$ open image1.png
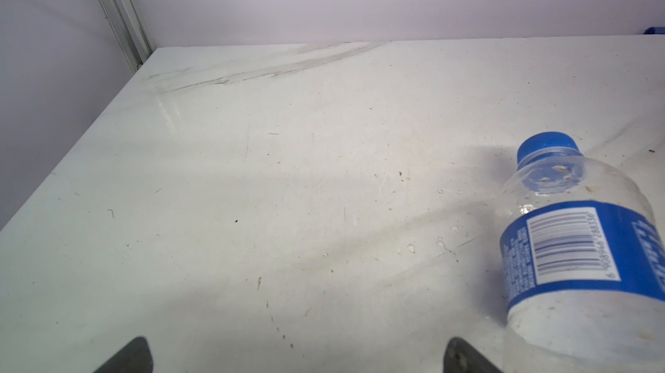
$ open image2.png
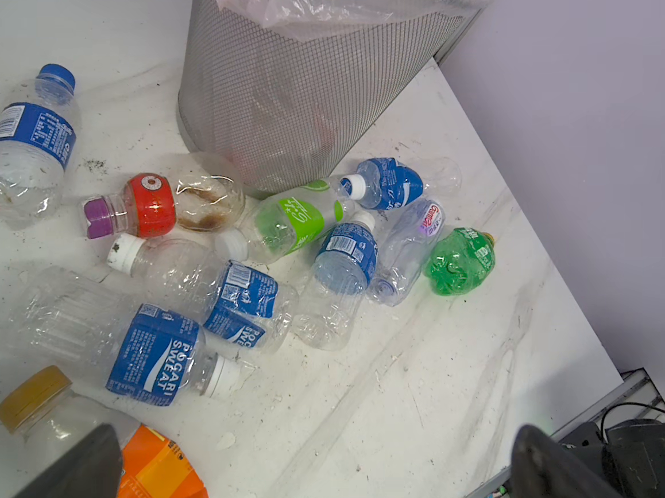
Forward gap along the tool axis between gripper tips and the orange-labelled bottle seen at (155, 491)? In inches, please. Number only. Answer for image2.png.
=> 4.1
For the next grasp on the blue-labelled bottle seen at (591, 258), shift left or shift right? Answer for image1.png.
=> right
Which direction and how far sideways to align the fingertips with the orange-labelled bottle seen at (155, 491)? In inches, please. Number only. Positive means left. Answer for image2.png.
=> 4.4
